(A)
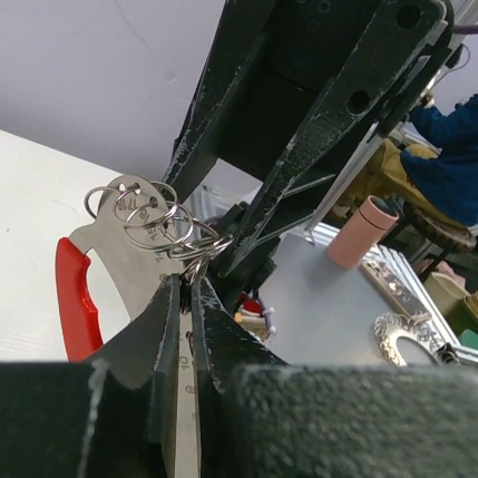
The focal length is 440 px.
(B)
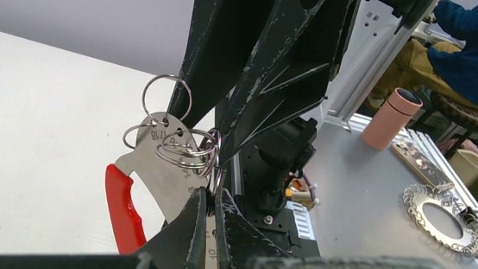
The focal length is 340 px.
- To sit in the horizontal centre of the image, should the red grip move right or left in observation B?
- Right.
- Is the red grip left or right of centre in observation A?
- Left.
